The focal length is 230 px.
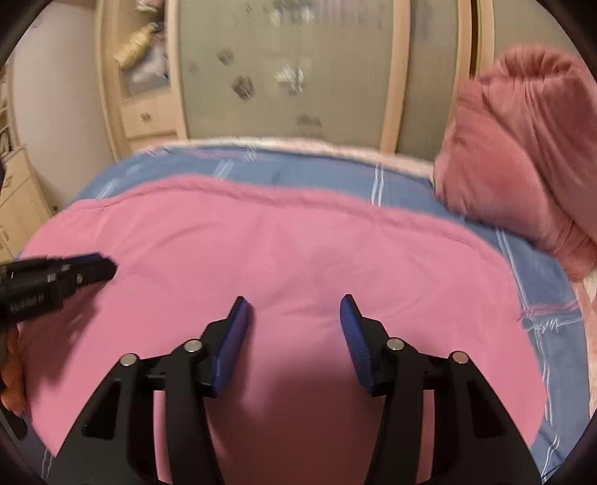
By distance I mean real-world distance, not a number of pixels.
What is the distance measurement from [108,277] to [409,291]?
210mm

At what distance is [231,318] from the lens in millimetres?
89

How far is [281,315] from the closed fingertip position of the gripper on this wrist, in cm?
2.0

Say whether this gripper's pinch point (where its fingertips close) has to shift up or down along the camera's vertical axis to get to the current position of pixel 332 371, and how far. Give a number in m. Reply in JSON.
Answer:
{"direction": "down", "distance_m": 0.020}

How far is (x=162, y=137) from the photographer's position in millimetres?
859

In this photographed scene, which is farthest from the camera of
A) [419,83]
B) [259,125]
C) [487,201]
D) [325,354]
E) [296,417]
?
[259,125]

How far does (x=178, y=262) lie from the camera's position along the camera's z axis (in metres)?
0.142

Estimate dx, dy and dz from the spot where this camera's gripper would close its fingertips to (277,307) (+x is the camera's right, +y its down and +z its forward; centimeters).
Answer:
(-1.1, -0.3, -1.4)

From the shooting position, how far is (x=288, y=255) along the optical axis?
14.0cm

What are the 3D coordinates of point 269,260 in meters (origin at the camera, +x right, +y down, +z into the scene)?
(-0.016, 0.010, 0.139)

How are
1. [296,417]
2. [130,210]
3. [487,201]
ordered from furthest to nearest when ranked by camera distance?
[487,201] > [130,210] > [296,417]

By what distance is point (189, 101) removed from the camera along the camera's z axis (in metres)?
0.680

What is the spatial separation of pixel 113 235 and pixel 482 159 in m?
0.587

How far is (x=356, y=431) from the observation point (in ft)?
0.228

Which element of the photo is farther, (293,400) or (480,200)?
(480,200)

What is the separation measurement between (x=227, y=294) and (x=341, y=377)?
0.246 ft

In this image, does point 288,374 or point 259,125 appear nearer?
point 288,374

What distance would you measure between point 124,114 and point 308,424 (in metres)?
1.354

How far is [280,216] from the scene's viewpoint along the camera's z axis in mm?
164

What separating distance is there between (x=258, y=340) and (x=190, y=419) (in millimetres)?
62

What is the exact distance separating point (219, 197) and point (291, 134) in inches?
24.78

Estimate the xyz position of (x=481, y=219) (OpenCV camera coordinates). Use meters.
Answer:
(0.391, -0.050, 0.364)

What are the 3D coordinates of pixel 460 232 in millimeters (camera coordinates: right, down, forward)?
(141, -9, 160)

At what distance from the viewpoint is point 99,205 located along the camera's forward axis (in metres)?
0.207

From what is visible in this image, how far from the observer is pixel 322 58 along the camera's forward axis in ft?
1.706

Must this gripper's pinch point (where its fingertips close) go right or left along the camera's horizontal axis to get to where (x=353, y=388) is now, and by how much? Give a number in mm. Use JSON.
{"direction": "right", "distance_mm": 24}

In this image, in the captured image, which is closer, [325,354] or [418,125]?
[325,354]
